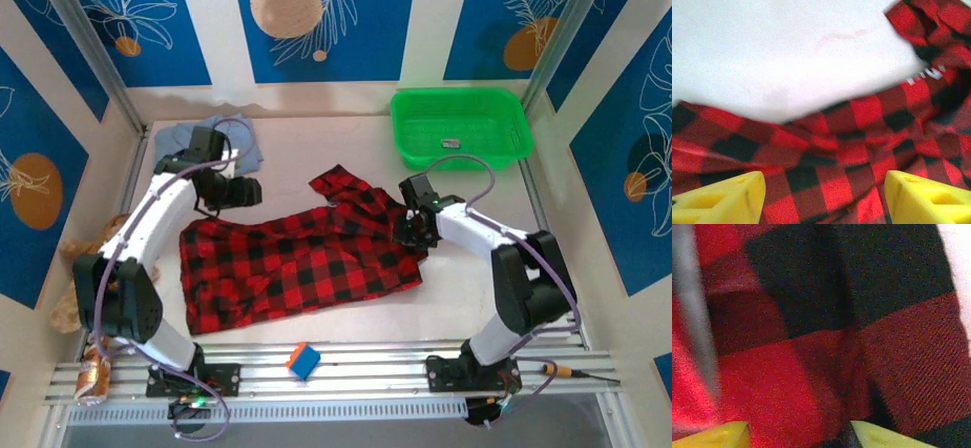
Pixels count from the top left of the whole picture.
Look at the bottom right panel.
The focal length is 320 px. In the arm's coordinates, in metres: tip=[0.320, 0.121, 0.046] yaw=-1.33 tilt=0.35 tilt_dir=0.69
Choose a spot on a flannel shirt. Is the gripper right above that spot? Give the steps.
Flannel shirt: pixel (779, 293)
Where the gripper would land: (806, 412)
Offset right in the picture ≈ -0.010 m
Offset up in the picture ≈ 0.042 m
Picture right, in the arm's axes = (cos(yaw), sin(yaw)) = (cos(-1.33), sin(-1.33)) = (0.238, -0.971)
Picture up, in the arm's axes = (-sin(yaw), cos(yaw)) = (0.971, 0.238)
Move = offset right × picture right + offset up × picture up = -0.010 × (0.238, -0.971) + 0.042 × (0.971, 0.238) = (0.038, 0.020) m
Target = tip + move = (0.320, 0.121) + (0.038, 0.020) = (0.358, 0.141) m
Distance to move = √(0.038² + 0.020²) = 0.043 m
Lined up (within 0.02 m)? 0.043 ≥ 0.02, so no
